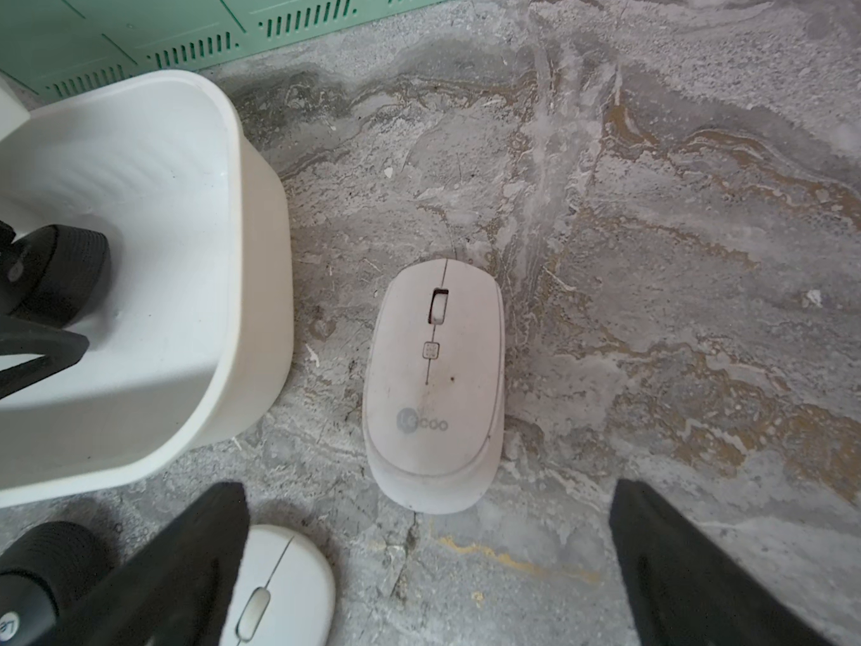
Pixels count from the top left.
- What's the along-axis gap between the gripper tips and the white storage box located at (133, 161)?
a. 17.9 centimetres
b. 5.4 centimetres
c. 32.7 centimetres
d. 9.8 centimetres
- a.
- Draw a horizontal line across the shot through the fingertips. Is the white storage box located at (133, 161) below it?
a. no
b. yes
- a.
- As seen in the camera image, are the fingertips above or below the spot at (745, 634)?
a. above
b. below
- a.
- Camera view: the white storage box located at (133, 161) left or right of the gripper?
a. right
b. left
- b.
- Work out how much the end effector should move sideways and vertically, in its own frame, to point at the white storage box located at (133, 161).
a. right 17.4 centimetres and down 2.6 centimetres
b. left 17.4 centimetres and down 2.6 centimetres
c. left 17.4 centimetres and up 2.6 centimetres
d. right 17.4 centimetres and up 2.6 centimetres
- c.
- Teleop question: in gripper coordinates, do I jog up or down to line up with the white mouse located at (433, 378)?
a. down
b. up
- a.
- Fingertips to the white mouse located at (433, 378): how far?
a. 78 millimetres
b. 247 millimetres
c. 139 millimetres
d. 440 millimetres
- a.
